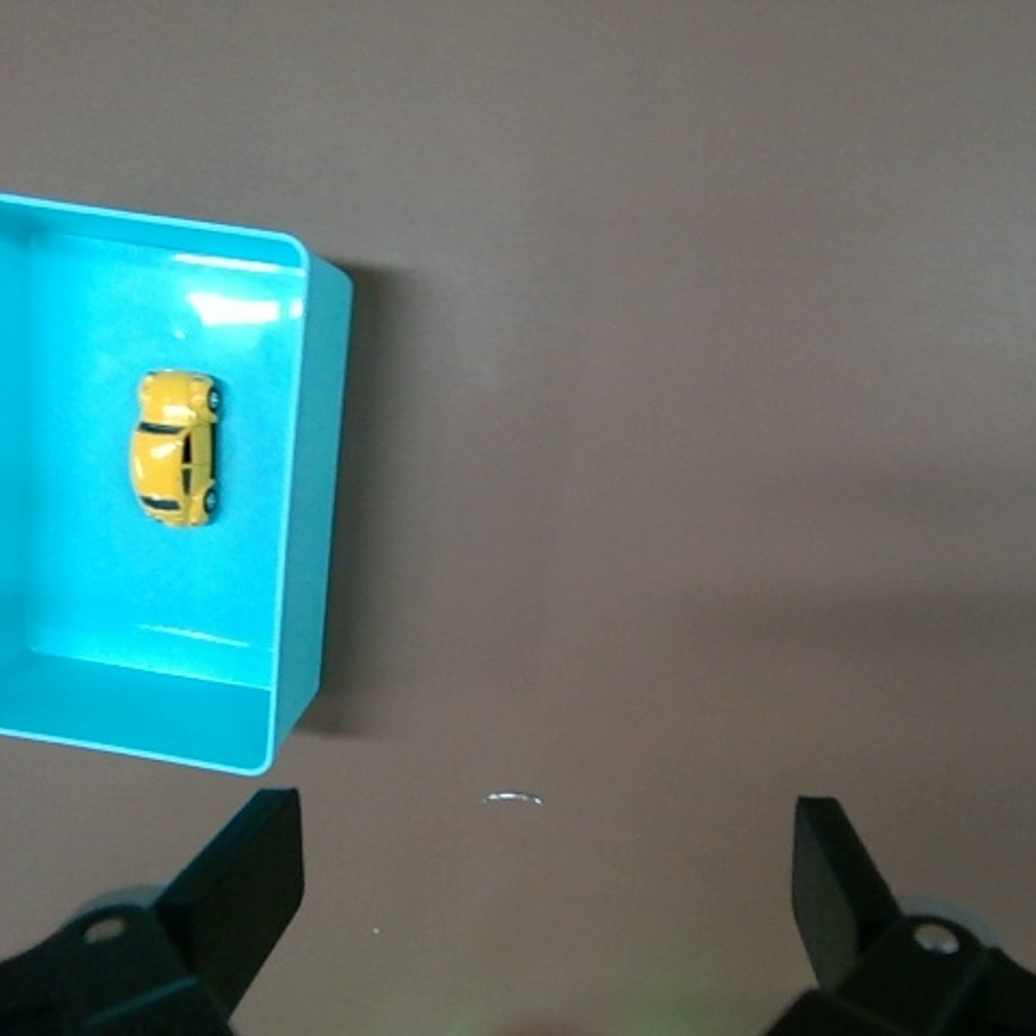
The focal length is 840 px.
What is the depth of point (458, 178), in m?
0.536
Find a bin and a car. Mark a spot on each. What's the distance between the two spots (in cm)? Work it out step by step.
Bin: at (305, 521), depth ~ 51.0 cm
Car: at (180, 445), depth ~ 54.3 cm
Offset in the image plane ~ 10.6 cm
Depth offset = 54.3 - 51.0 = 3.3 cm
Total distance = sqrt(offset in the image plane**2 + depth offset**2) = sqrt(10.6**2 + 3.3**2) = 11.1 cm
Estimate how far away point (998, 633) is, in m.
0.576
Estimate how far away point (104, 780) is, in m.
0.626
